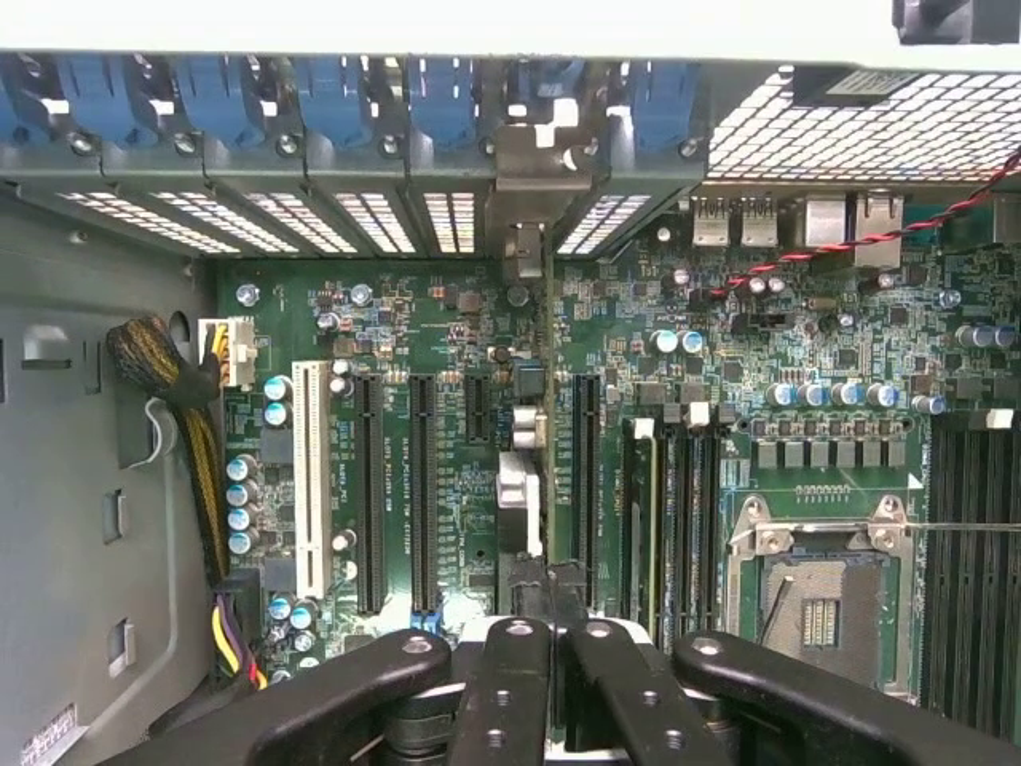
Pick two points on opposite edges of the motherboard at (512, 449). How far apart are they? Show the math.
Actual size ≈ 30.7 cm
Edges: (227, 436), (1009, 474)
Apparent size = √((1009 − 227)² + (474 − 436)²) = 783 px
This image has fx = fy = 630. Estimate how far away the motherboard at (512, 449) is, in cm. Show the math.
Depth = focal length × actual size ÷ apparent size = 630 × 30.7 ÷ 783 = 24.7 cm
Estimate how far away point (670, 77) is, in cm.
11.1
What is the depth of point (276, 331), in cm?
23.4
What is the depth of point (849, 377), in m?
0.245
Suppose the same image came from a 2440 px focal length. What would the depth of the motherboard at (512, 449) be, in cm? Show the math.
Depth = focal length × actual size ÷ apparent size = 2440 × 30.7 ÷ 783 = 95.7 cm
